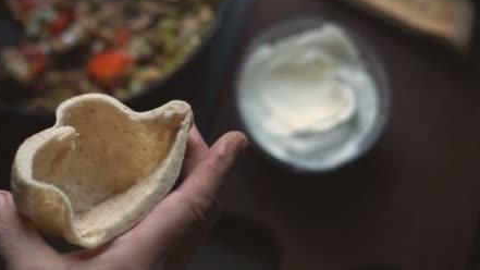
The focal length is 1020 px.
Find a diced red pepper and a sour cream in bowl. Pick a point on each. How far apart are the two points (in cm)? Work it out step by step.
Diced red pepper: at (109, 66), depth: about 86.8 cm
Sour cream in bowl: at (312, 95), depth: about 83.7 cm
Offset in the image plane: about 17.0 cm
Depth offset = 86.8 - 83.7 = 3.1 cm
Straight-line distance = sqrt(offset in the image plane^2 + depth offset^2) = sqrt(17.0^2 + 3.1^2) = 17.3 cm
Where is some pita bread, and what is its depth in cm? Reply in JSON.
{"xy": [100, 168], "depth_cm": 61.7}
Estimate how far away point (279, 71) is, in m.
0.851
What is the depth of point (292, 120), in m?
0.832
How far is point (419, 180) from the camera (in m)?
0.839
